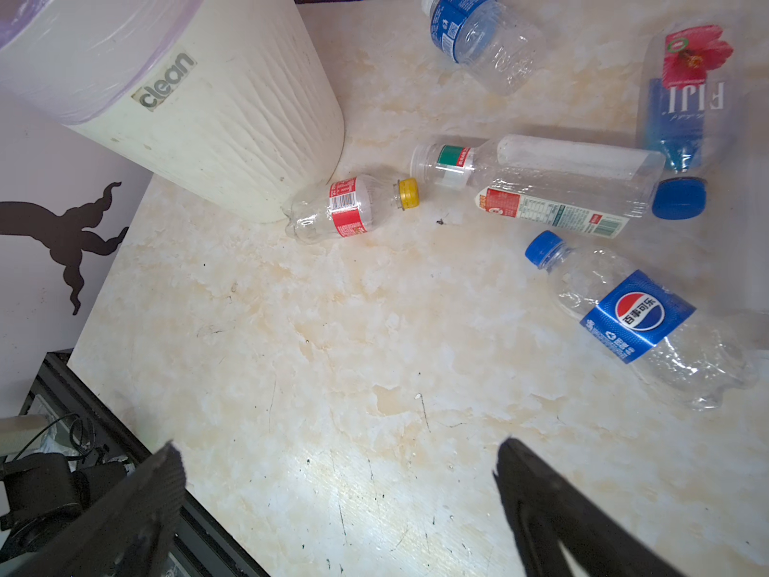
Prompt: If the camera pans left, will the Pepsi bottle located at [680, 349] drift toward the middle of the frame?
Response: no

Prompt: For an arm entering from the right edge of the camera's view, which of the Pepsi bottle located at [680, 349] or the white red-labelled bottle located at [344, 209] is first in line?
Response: the Pepsi bottle

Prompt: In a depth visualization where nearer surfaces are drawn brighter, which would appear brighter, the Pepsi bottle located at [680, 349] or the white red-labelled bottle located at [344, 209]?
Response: the Pepsi bottle

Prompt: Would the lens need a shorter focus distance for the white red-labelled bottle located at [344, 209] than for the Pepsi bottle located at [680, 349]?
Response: no

